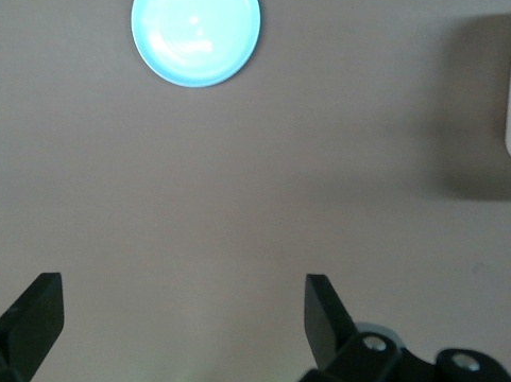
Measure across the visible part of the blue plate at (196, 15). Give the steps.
Physical size ≈ 18.4 cm
Opposite edges: (132, 19), (259, 19)
Size in the image = 259 - 132 = 127 px
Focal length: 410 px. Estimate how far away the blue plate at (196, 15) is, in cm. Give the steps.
Depth = focal length * physical size / size in the image = 410 * 18.4 / 127 = 59.4 cm
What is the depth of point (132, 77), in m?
0.627
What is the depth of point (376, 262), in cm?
62.0
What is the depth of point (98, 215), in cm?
67.0
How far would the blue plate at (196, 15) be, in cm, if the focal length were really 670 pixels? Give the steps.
Depth = focal length * physical size / size in the image = 670 * 18.4 / 127 = 97.1 cm
